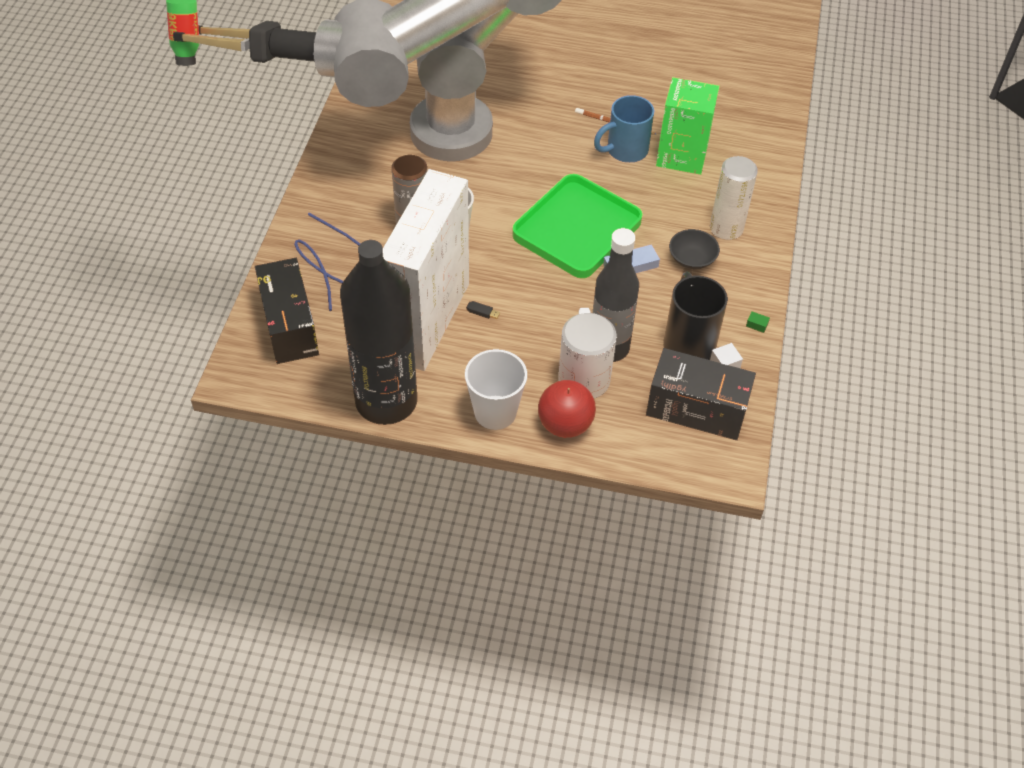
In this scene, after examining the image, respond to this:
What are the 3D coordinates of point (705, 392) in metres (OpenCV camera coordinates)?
(0.260, 0.011, 1.702)

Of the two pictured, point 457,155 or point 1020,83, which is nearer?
point 457,155

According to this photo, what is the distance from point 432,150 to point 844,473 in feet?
3.628

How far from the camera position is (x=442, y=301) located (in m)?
1.789

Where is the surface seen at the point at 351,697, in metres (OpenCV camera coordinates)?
(-0.287, 0.561, 2.262)

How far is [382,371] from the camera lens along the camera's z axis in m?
1.652

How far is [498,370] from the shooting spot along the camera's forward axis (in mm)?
1743

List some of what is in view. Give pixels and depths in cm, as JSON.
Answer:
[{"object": "mug", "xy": [694, 328], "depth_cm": 175.1}, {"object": "box", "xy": [700, 394], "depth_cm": 169.9}]

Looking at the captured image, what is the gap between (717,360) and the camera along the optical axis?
1795mm

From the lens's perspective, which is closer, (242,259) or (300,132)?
(242,259)

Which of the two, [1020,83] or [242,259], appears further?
[1020,83]

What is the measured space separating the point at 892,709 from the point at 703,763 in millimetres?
363

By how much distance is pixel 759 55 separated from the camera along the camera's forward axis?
2.233 metres

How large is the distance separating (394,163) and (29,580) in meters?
1.140

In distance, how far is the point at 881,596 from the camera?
2399mm

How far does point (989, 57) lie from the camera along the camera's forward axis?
10.969ft

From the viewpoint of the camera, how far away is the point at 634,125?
200.2 centimetres

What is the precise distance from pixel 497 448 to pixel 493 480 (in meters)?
0.813
